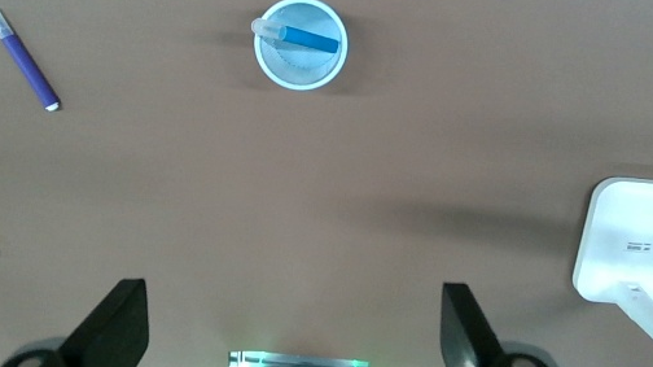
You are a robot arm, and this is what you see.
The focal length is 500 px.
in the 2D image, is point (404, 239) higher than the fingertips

yes

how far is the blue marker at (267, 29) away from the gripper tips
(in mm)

approximately 348 mm

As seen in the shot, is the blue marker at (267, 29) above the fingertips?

yes

